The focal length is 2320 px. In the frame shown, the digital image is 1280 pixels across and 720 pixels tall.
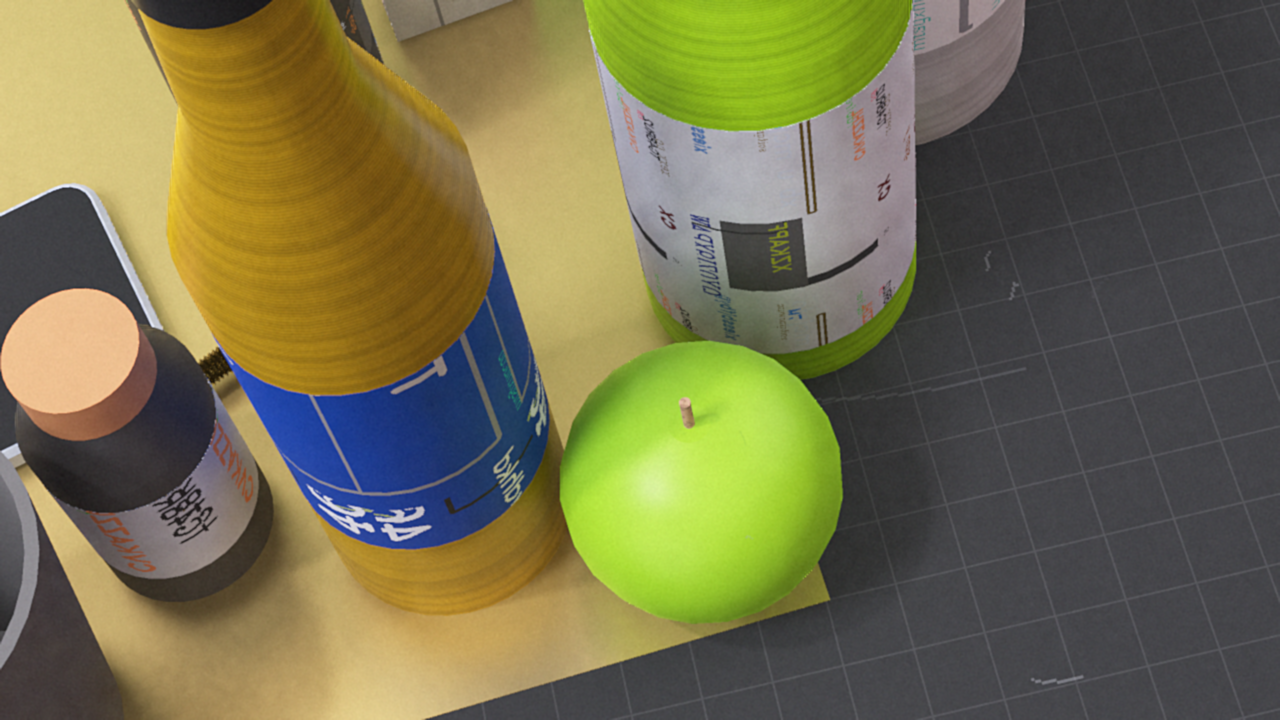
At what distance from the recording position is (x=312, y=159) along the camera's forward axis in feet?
1.32

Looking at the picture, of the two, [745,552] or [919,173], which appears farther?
[919,173]

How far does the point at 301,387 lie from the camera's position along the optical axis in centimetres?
44.7

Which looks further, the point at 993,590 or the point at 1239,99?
the point at 1239,99

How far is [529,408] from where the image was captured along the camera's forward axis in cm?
50.3

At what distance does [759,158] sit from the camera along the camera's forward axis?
0.48 metres

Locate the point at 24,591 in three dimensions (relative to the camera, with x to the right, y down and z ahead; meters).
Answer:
(-0.122, 0.046, 0.459)

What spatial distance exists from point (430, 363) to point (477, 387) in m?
0.02

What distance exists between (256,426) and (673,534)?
0.13 m

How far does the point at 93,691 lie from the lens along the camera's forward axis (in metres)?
0.51

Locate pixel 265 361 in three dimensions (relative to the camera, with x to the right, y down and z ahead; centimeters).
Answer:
(-7.1, 0.0, 44.1)

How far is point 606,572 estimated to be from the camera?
0.51m

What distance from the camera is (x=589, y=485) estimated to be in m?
0.51

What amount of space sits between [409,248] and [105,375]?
0.320ft

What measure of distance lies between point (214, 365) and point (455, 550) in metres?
0.10

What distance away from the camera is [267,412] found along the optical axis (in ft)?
1.54

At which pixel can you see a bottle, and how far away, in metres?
(135, 446), 0.500 metres

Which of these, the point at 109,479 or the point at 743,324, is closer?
the point at 109,479
